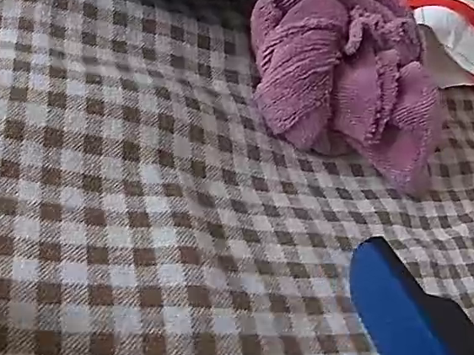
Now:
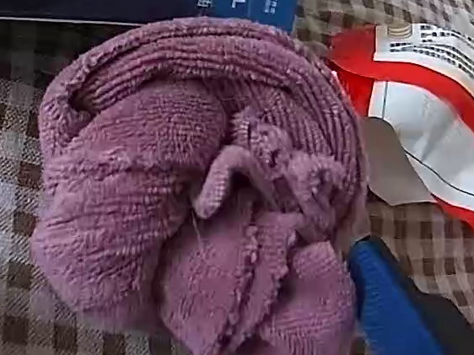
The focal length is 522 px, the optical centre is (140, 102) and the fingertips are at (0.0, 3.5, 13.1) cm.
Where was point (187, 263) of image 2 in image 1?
[347, 82]
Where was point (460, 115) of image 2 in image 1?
[472, 23]
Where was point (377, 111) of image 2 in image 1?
[420, 21]
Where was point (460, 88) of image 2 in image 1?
[467, 7]
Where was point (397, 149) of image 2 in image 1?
[436, 45]
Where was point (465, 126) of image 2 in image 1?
out of view
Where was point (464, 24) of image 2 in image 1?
out of view
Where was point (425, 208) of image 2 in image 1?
[463, 90]
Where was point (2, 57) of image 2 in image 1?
[196, 13]
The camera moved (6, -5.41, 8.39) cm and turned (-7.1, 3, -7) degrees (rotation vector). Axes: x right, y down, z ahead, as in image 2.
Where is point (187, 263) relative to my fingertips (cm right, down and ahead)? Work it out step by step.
Same point in image 1: (347, 82)
Lens distortion: noticeable, but triangulation still works here
Corrected for the turn = (347, 82) rotated by (7.1, -3, 7) degrees = (323, 41)
Disparity in y = 41 − 263 = -222 px
Pixels from centre = 41 − 102 = -61 px
Depth = (focal length × move down − pixels from centre × move ahead) ÷ disparity = (522 × (-5.41) − (-61) × 8.39) ÷ (-222) = (-2824.02 − (-511.79)) ÷ (-222) = -2312.23 ÷ (-222) = 10.4 cm
Right of the camera = (x − centre x) × depth ÷ focal length = (187 − 140) × 10.4 ÷ 522 = 0.9 cm
Down from the camera = (y − centre y) × depth ÷ focal length = (263 − 102) × 10.4 ÷ 522 = 3.2 cm
From the fingertips = (right, down, depth) − fingertips = (0.9, 3.2, 10.4) − (0.0, 3.5, 13.1) = (0.9, -0.3, -2.7) cm
Would the fingertips close on that exact spot? maybe
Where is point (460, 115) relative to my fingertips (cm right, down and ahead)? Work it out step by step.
Same point in image 1: (472, 23)
Lens distortion: too large to triangulate
Estimated depth ≈ 15.2 cm
Right of the camera ≈ 10.8 cm
Down from the camera ≈ 0.4 cm
From the fingertips = (right, down, depth) − fingertips = (10.8, 0.4, 15.2) − (0.0, 3.5, 13.1) = (10.8, -3.1, 2.1) cm
Would the fingertips close on that exact spot? no
